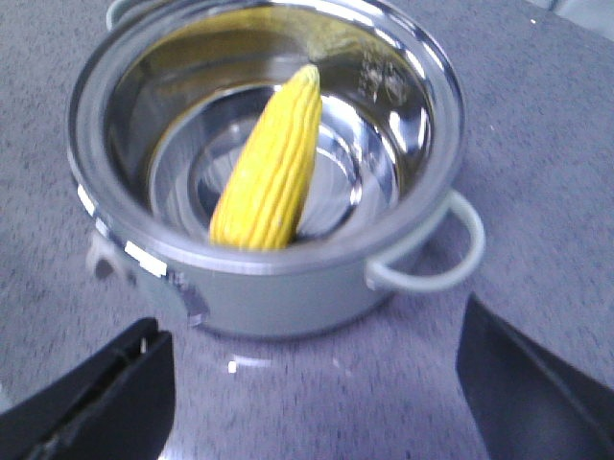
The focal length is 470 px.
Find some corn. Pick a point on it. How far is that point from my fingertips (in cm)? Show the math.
Where the fingertips would meet: pixel (316, 348), depth ≈ 11.7 cm
Corn: pixel (256, 215), depth ≈ 29.2 cm
Forward = object depth − fingertip depth = 29.2 − 11.7 = 17.5 cm
Right of the fingertips ≈ -3.2 cm
Down from the fingertips ≈ -3.4 cm
Distance = √(forward² + right² + down²) = √(17.5² + (-3.2)² + (-3.4)²) = 18.1 cm
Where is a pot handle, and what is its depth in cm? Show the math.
Position in the image: (382, 277)
Edges: (410, 233), (452, 286)
Apparent size = √((452 − 410)² + (286 − 233)²) = 68 px
True size ≈ 3.4 cm
Distance from the camera = focal length × true size / apparent size = 470 × 3.4 / 68 = 23.5 cm
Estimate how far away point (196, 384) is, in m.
0.331
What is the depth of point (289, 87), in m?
0.355
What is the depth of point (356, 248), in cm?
23.8
